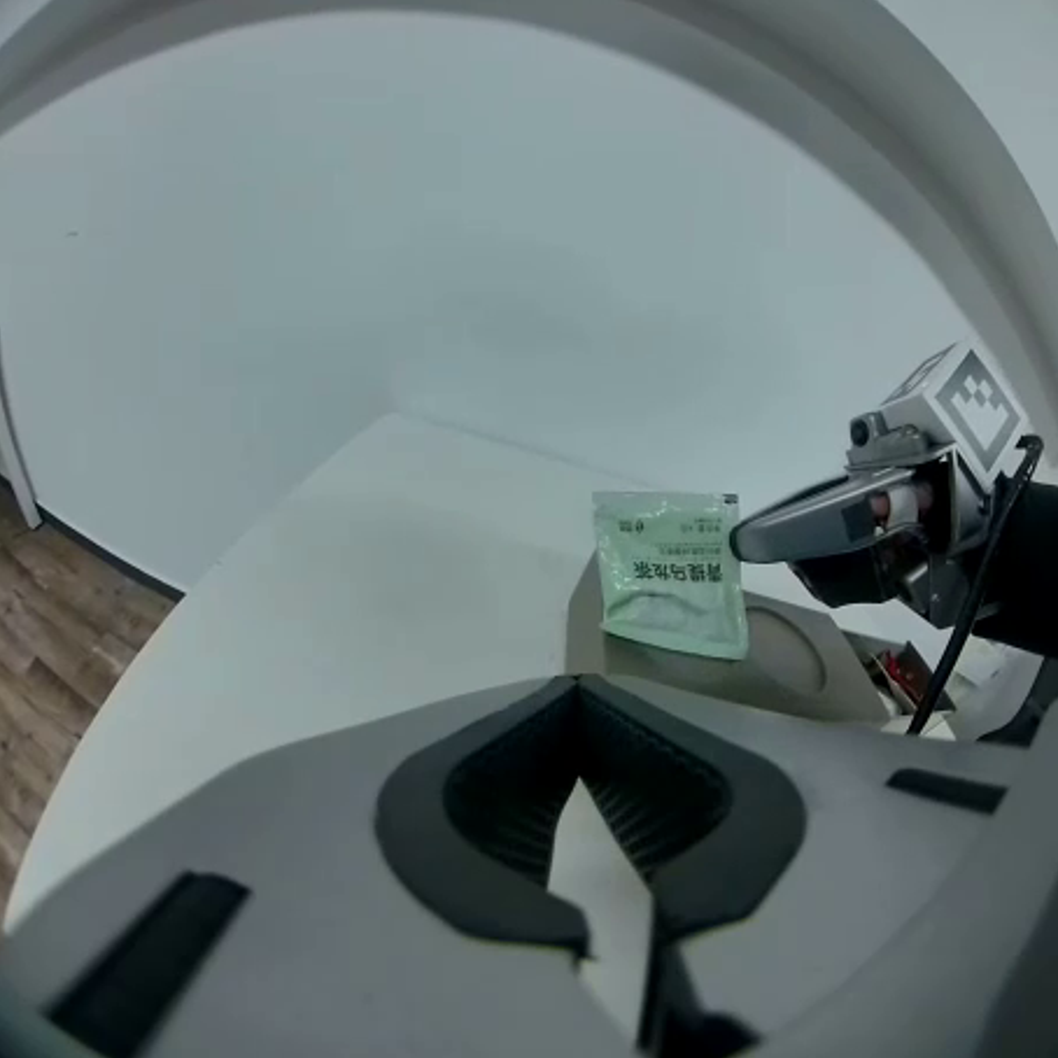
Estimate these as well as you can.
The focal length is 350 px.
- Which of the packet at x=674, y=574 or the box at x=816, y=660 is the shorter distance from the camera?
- The packet is the nearer one.
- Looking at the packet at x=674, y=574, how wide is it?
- roughly 79 mm
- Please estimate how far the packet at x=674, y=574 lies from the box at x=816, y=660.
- The distance is about 160 mm.
